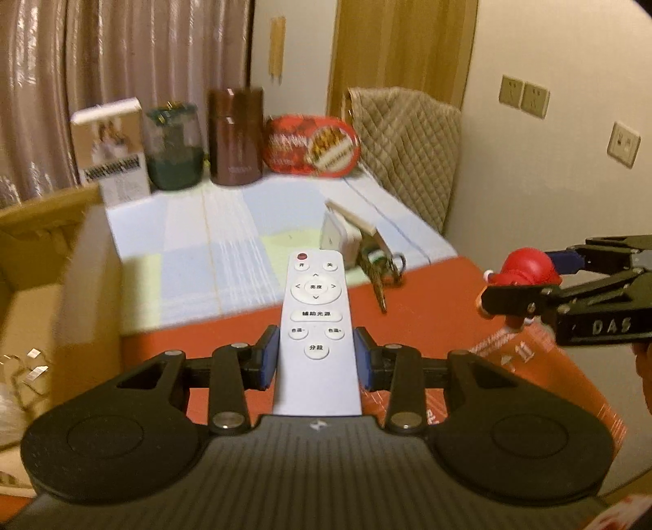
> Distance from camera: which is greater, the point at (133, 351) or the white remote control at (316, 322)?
point at (133, 351)
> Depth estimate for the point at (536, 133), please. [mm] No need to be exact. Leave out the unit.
643
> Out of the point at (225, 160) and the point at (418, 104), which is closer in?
point at (225, 160)
